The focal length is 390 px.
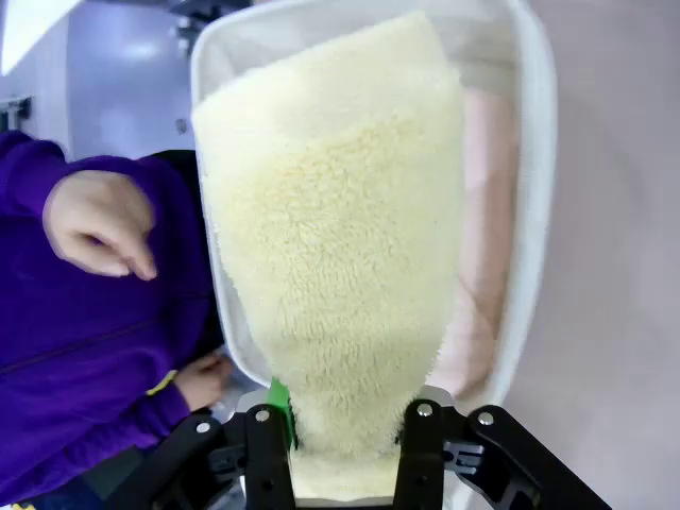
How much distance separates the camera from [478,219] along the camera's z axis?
239 millimetres

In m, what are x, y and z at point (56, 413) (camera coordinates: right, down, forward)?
(-0.341, 0.185, 0.351)

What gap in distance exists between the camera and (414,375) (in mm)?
107

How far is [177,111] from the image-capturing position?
163.1cm

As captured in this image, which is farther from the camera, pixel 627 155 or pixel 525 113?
pixel 627 155

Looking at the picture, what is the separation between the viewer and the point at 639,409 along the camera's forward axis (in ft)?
0.83

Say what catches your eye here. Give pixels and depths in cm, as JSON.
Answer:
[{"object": "pale peach towel", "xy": [483, 244], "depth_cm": 24.3}, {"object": "yellow towel", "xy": [340, 244], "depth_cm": 8.8}]

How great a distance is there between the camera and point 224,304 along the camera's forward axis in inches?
12.27

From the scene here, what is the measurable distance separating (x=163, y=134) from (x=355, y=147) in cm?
196.8

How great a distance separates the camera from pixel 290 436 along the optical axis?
110 mm

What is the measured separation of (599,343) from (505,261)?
130 mm

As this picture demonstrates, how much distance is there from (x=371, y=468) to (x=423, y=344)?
0.05 metres

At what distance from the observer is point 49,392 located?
336 millimetres

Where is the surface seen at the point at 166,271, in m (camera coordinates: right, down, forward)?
(-0.235, 0.014, 0.490)

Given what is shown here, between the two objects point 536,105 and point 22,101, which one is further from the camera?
point 22,101

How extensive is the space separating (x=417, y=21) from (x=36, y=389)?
47.9cm

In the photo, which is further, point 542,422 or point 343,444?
point 542,422

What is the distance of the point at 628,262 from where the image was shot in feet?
0.79
